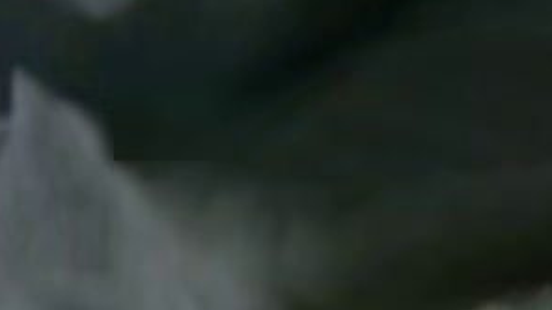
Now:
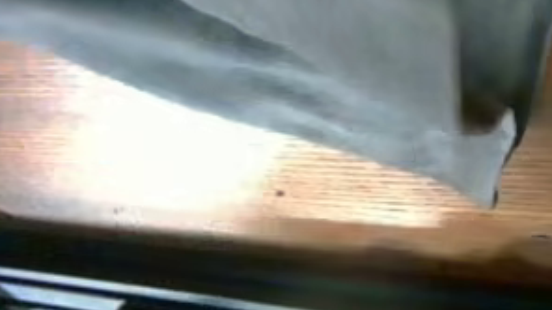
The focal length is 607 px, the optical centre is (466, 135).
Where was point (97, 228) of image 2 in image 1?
out of view
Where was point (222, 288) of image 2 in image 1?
out of view
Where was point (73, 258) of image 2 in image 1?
out of view
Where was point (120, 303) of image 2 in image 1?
out of view
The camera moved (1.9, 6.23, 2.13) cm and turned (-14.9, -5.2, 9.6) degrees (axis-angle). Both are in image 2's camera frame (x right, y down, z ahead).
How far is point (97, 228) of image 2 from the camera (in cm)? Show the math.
Same point in image 1: out of view, so can't triangulate
Estimated depth ≈ 25.0 cm
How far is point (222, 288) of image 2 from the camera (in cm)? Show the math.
Same point in image 1: out of view, so can't triangulate
Estimated depth ≈ 22.2 cm
